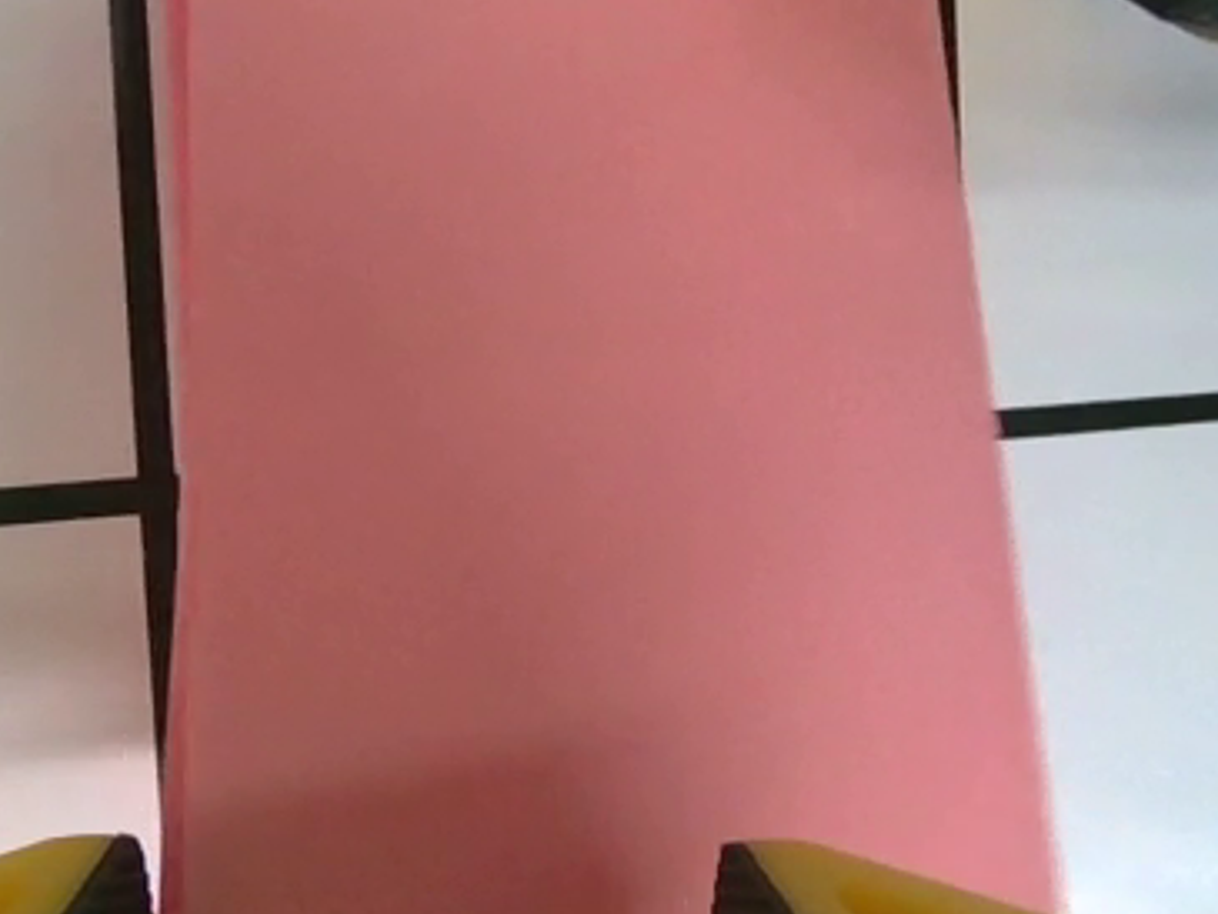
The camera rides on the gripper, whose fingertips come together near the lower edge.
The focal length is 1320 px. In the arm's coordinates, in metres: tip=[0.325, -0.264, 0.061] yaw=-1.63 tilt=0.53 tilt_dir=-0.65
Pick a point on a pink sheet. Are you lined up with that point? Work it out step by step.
Pink sheet: pixel (595, 525)
Going straight down, the gripper lands at: (308, 752)
Error right in the picture ~ 0.033 m
Error up in the picture ~ 0.021 m
Picture right, in the arm's axes = (cos(yaw), sin(yaw)) = (cos(-1.63), sin(-1.63)) = (-0.059, -0.998)
Picture up, in the arm's axes = (-sin(yaw), cos(yaw)) = (0.998, -0.059)
Move = error right * picture right + error up * picture up = 0.033 * (-0.059, -0.998) + 0.021 * (0.998, -0.059) = (0.019, -0.034) m
Target = tip + move = (0.325, -0.264) + (0.019, -0.034) = (0.344, -0.298) m
Distance to move = sqrt(0.019**2 + (-0.034)**2) = 0.039 m
Lined up (within 0.02 m)? 0.039 >= 0.02, so no
